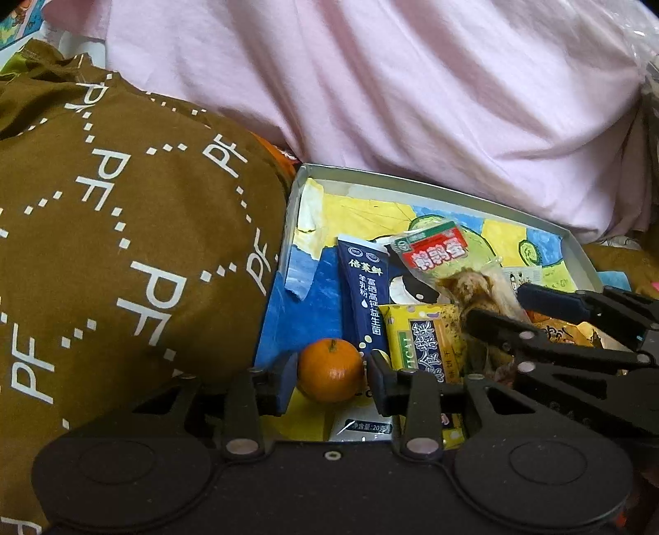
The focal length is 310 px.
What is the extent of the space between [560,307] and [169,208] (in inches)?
8.65

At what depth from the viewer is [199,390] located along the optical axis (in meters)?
0.084

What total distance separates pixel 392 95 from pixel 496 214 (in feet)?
0.573

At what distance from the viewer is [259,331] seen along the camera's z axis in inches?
5.93

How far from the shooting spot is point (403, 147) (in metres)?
0.276

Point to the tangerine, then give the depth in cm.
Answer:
[329, 369], 13.5 cm

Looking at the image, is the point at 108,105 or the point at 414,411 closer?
the point at 414,411

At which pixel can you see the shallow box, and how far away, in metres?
[579, 251], 0.294 metres

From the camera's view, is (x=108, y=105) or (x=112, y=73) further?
(x=112, y=73)

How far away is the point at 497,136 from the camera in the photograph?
0.914ft

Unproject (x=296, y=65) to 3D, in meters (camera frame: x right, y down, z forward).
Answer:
(-0.032, -0.190, 0.217)

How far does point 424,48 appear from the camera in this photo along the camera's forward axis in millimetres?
238

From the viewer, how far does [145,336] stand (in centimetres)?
10.3

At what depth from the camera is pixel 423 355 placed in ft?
0.562

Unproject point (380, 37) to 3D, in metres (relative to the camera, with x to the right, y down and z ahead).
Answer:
(0.045, -0.234, 0.221)

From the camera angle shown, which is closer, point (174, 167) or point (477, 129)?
point (174, 167)

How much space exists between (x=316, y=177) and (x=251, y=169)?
110 mm

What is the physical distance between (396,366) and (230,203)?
0.419 ft

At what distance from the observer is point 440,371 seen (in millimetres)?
165
